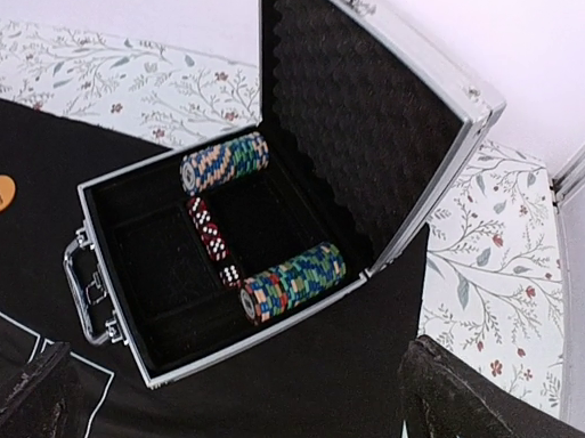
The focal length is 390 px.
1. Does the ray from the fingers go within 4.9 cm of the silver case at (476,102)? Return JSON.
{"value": false}
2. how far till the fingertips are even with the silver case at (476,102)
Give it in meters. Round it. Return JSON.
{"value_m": 0.09}
